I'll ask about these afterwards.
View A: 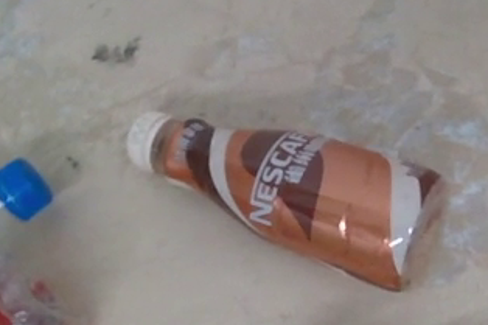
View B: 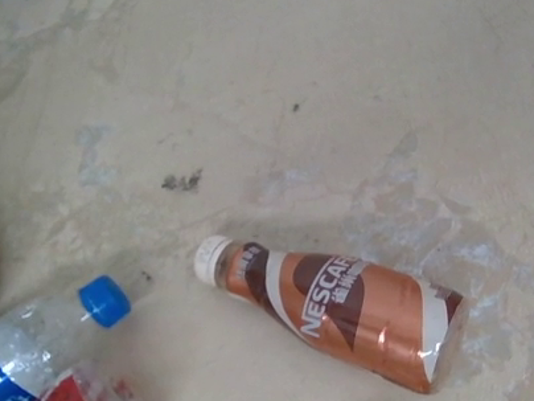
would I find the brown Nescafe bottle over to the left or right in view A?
Right.
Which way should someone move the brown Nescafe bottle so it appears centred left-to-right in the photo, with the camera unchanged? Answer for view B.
Left.
